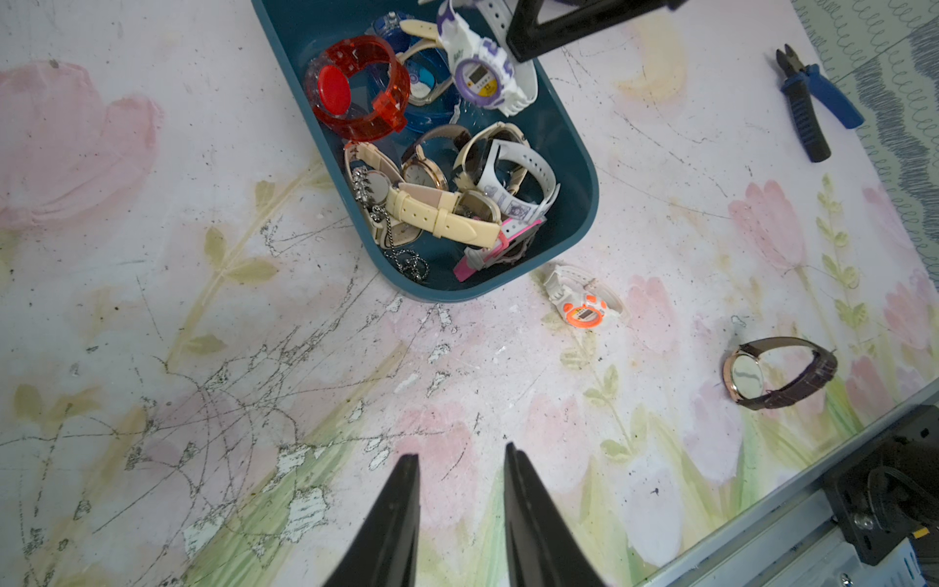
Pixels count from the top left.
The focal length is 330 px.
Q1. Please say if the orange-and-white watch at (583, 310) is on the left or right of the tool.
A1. right

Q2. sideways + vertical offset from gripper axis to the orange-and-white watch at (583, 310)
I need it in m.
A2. right: 0.09, then down: 0.04

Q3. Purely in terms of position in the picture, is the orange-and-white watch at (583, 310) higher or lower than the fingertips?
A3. higher

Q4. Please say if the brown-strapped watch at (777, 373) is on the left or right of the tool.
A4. right

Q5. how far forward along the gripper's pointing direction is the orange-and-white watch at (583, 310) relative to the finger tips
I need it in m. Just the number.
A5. 0.15

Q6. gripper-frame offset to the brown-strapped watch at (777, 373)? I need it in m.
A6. right: 0.31, then down: 0.13, then forward: 0.19

